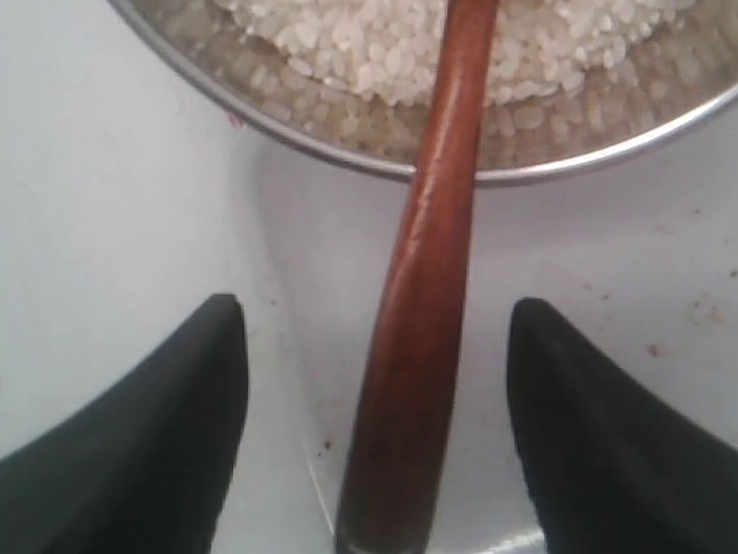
(1) How far is the fingertip position from the dark wooden spoon? Roughly is fine. Say it as you would aloud.
Solution: Two centimetres.
